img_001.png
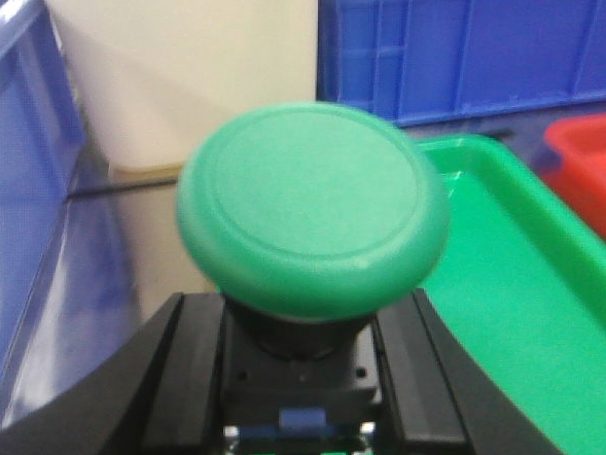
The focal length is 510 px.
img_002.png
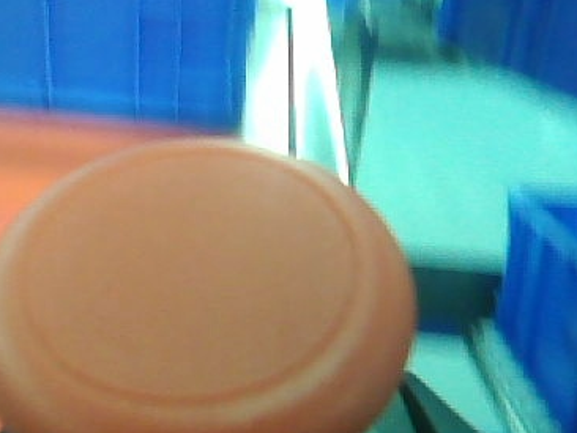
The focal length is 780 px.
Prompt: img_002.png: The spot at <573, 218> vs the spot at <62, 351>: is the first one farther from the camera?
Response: Yes

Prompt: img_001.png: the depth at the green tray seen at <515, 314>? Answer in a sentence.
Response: Relative to the camera, the green tray seen at <515, 314> sits at a depth of 34.1 cm.

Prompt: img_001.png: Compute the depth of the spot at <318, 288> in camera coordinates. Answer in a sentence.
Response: The range from the camera to the spot at <318, 288> is 6.6 cm.

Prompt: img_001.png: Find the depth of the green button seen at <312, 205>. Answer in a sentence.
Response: Relative to the camera, the green button seen at <312, 205> sits at a depth of 7.2 cm.

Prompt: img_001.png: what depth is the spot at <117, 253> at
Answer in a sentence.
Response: The z-distance from the camera to the spot at <117, 253> is 41.5 cm.

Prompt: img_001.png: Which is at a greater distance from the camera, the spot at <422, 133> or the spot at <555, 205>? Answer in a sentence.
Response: From the camera's viewpoint, the farther of the spot at <422, 133> and the spot at <555, 205> is the spot at <422, 133>.

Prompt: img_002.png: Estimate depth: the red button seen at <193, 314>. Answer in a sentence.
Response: Looking through the camera, the red button seen at <193, 314> is about 7.2 cm away.

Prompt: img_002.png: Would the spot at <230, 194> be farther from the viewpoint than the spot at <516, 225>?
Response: No

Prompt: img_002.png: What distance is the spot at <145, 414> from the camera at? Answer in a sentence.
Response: The estimated depth of the spot at <145, 414> from the camera is 6.5 cm.

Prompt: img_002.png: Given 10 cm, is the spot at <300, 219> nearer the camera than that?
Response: Yes

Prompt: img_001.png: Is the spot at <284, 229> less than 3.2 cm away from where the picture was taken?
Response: No

